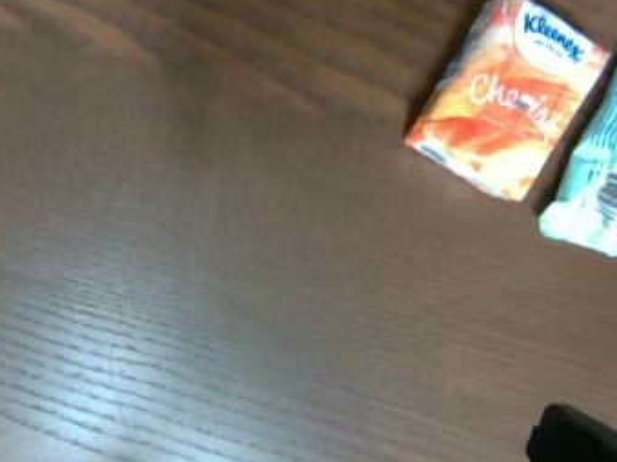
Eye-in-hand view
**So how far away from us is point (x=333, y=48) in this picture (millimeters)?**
269 millimeters

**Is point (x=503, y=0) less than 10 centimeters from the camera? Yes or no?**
no

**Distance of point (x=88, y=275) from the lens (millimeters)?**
260 millimeters

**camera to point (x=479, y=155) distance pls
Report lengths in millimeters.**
255 millimeters

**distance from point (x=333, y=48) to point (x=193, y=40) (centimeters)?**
6.3 centimeters

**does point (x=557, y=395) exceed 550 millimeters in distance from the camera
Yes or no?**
no

